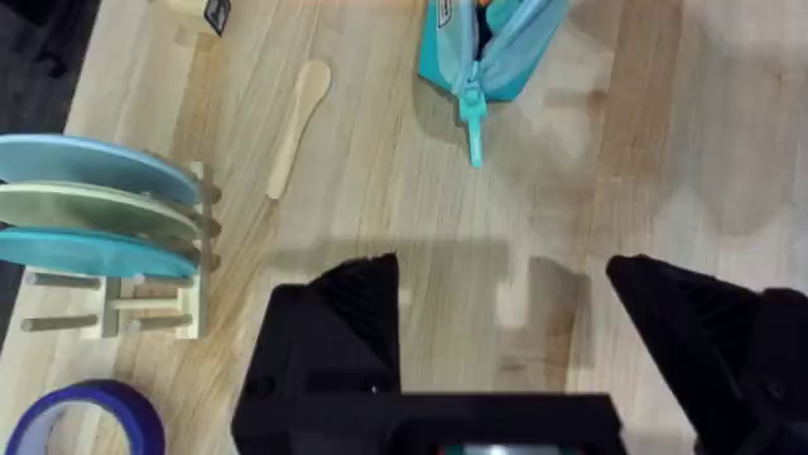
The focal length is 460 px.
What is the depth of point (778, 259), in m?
0.321
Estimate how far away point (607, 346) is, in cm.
31.9
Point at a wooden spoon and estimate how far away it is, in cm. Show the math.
Pixel: (312, 82)
Opposite edges: (280, 198), (319, 61)
Size in pixels = sqrt((319 - 280)^2 + (198 - 61)^2) = 142 px
Physical size ≈ 10.9 cm
Depth = focal length * physical size / size in pixels = 460 * 10.9 / 142 = 35.3 cm
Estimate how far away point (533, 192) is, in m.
0.335
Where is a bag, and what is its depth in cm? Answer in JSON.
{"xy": [481, 70], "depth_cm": 29.1}
